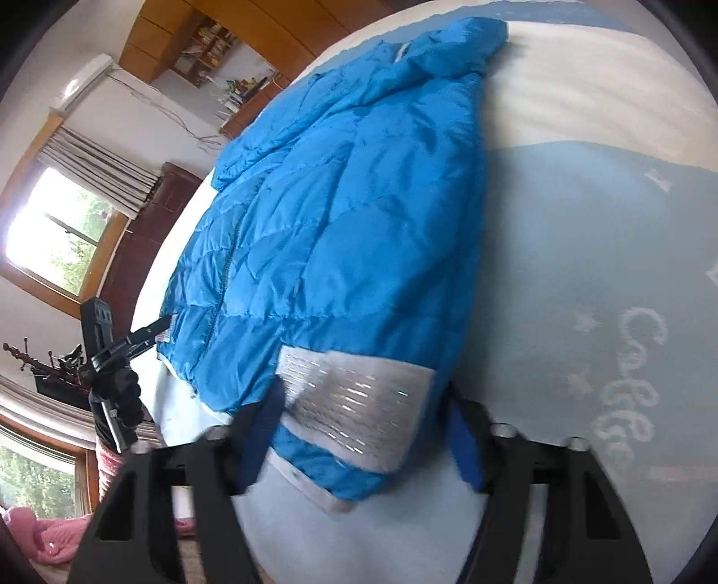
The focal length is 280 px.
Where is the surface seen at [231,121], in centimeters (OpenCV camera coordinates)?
(-139.8, -202.8, 230.7)

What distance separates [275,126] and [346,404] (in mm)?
367

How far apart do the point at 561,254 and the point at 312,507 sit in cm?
18.2

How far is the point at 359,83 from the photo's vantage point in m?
0.21

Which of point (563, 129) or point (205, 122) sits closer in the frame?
point (563, 129)

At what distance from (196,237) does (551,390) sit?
43.5 centimetres

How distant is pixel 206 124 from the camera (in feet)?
7.66

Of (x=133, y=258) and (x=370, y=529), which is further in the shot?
(x=133, y=258)

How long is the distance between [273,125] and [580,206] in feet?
1.24

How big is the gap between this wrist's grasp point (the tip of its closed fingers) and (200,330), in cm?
18.1

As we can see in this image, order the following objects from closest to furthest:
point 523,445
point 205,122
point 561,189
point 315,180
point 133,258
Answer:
point 523,445 → point 561,189 → point 315,180 → point 133,258 → point 205,122

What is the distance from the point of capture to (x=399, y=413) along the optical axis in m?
0.09

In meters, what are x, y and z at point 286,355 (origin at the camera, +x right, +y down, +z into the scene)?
(-0.034, 0.024, 0.124)

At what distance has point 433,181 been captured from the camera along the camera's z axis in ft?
0.39

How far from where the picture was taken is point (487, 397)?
98 millimetres

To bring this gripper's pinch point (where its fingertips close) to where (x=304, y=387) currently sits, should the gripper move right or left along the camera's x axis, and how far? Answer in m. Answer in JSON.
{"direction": "left", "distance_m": 0.023}

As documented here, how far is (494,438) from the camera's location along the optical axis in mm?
67

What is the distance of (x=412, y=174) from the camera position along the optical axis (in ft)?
0.41

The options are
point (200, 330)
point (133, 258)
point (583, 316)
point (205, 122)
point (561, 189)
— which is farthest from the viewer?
point (205, 122)

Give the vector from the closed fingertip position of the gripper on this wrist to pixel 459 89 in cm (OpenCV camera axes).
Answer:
(7.3, -19.4, 1.5)

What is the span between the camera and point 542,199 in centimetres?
11.0

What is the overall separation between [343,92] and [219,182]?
1.001ft

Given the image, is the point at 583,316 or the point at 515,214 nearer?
the point at 583,316

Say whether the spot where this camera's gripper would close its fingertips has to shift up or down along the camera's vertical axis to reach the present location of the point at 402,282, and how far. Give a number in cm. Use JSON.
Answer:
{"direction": "up", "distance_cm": 4.5}

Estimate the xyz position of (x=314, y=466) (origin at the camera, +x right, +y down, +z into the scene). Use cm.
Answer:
(-1.8, 6.7, 9.8)

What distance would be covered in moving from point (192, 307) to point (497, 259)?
0.948 feet

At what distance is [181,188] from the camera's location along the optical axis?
2.14 metres
